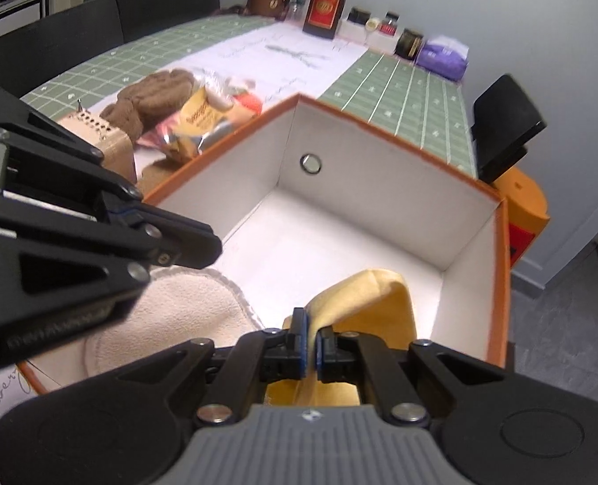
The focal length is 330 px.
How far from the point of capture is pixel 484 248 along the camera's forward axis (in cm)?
24.7

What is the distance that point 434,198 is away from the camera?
28.7cm

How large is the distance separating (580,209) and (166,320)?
149.8cm

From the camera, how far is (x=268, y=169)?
320 millimetres

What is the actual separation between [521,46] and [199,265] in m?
1.144

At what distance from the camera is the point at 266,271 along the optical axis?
296 mm

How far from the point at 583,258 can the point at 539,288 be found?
0.937 metres

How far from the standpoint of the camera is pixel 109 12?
0.525 meters

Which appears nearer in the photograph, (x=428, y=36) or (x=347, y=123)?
(x=347, y=123)

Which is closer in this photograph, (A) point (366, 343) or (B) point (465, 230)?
(A) point (366, 343)

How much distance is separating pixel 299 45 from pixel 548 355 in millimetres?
1631

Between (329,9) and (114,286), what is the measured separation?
0.966m

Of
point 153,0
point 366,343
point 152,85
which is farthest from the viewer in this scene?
point 153,0

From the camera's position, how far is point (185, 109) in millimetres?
306

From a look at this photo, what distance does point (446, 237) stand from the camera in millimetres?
307

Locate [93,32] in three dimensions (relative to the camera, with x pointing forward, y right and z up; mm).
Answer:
(512, -459, 459)

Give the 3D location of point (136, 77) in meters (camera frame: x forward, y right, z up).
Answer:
(0.491, -0.294, 0.293)

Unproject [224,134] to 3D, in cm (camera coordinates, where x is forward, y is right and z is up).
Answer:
(31.4, -7.4, 10.7)

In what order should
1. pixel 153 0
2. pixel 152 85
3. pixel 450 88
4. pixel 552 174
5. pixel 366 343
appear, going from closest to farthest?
pixel 366 343 < pixel 152 85 < pixel 153 0 < pixel 450 88 < pixel 552 174

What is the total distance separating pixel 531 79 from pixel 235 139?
1.091 m

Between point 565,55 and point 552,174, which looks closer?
point 565,55

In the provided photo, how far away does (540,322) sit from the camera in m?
1.293

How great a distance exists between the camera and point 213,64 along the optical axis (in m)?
0.568
